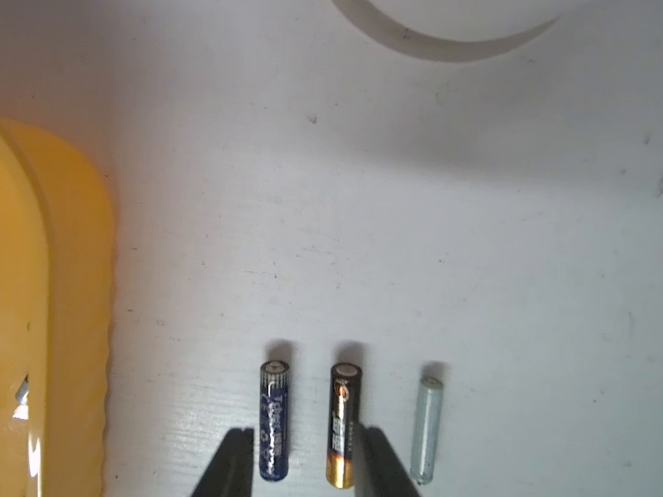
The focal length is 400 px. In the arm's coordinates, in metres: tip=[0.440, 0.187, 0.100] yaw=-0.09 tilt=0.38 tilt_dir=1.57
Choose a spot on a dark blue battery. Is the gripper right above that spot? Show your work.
Dark blue battery: pixel (276, 370)
Going straight down, the gripper lands at: (305, 322)
Error right in the picture ≈ -0.012 m
Error up in the picture ≈ -0.018 m
Picture right, in the arm's axes = (cos(yaw), sin(yaw)) = (cos(-0.09), sin(-0.09)) = (0.996, -0.090)
Picture up, in the arm's axes = (-sin(yaw), cos(yaw)) = (0.090, 0.996)
Move = error right · picture right + error up · picture up = -0.012 · (0.996, -0.090) + (-0.018) · (0.090, 0.996) = (-0.014, -0.017) m
Goal = tip + move = (0.440, 0.187) + (-0.014, -0.017) = (0.426, 0.170) m
Length of the move = √((-0.014)² + (-0.017)²) = 0.022 m
Lined up (within 0.02 m)? 0.022 ≥ 0.02, so no
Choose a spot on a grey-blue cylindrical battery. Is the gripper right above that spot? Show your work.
Grey-blue cylindrical battery: pixel (430, 390)
Going straight down, the gripper lands at: (305, 322)
Error right in the picture ≈ 0.055 m
Error up in the picture ≈ -0.025 m
Picture right, in the arm's axes = (cos(yaw), sin(yaw)) = (cos(-0.09), sin(-0.09)) = (0.996, -0.090)
Picture up, in the arm's axes = (-sin(yaw), cos(yaw)) = (0.090, 0.996)
Move = error right · picture right + error up · picture up = 0.055 · (0.996, -0.090) + (-0.025) · (0.090, 0.996) = (0.053, -0.030) m
Goal = tip + move = (0.440, 0.187) + (0.053, -0.030) = (0.493, 0.157) m
Length of the move = √(0.053² + (-0.030)²) = 0.061 m
Lined up (within 0.02 m)? 0.061 ≥ 0.02, so no
